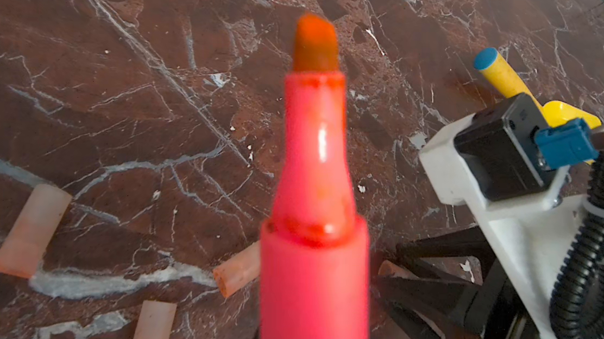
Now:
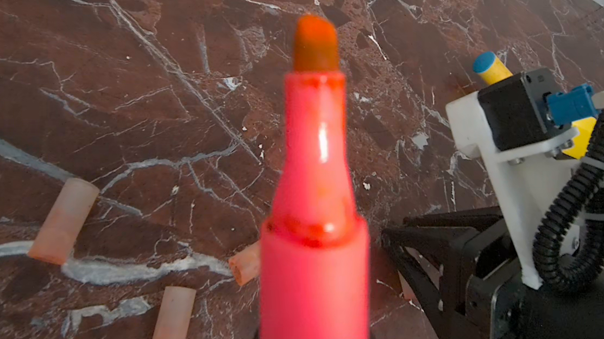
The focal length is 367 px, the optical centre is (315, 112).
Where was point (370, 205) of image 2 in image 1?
[365, 209]
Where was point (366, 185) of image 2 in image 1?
[361, 187]
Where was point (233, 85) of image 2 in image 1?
[221, 82]
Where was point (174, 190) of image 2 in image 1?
[155, 195]
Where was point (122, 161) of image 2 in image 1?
[98, 164]
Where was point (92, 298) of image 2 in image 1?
[62, 314]
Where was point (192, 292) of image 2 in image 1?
[172, 306]
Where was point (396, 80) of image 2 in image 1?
[394, 77]
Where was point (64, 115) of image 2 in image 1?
[35, 115]
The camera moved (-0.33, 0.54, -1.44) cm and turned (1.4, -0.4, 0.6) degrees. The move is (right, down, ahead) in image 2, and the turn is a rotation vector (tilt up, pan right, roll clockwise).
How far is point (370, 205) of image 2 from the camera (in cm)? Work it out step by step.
In image 1: (365, 209)
Lens distortion: small, but non-square pixels can throw off triangulation
Depth by eye ~ 27.6 cm
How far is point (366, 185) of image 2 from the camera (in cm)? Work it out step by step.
In image 1: (361, 187)
Lens distortion: small
Corrected for the turn = (361, 187) rotated by (-1.4, 0.4, -0.6) degrees = (365, 196)
Shift in y = 196 - 185 = 11 px
Pixels from centre = 196 - 112 = 84 px
Depth = (focal length * move down - pixels from centre * move ahead) / shift = (367 * 0.54 - 84 * (-1.44)) / 11 = (198.18 - (-120.96)) / 11 = 319.14 / 11 = 29.0 cm
